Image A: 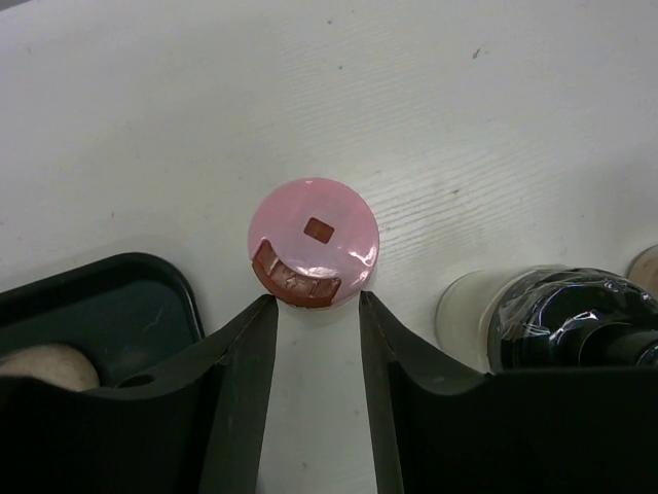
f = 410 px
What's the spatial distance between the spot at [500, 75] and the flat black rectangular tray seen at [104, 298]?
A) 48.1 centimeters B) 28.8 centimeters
B
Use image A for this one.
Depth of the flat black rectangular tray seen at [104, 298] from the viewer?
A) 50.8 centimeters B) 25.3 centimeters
B
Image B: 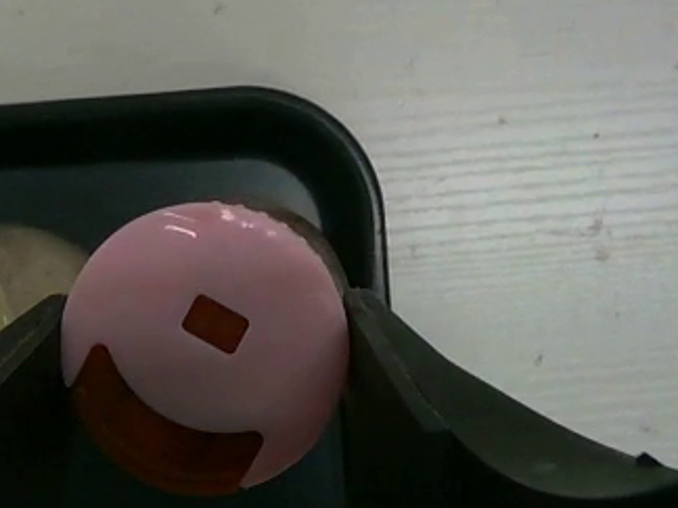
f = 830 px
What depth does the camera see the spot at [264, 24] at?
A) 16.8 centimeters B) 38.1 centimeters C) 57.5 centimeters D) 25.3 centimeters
D
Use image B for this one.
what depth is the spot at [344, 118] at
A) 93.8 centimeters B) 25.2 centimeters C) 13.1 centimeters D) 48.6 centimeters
B
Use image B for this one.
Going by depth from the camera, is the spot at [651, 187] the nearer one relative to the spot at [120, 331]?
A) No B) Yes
A
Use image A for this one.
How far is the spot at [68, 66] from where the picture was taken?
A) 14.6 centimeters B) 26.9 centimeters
B
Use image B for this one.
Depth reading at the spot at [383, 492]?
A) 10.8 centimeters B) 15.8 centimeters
A
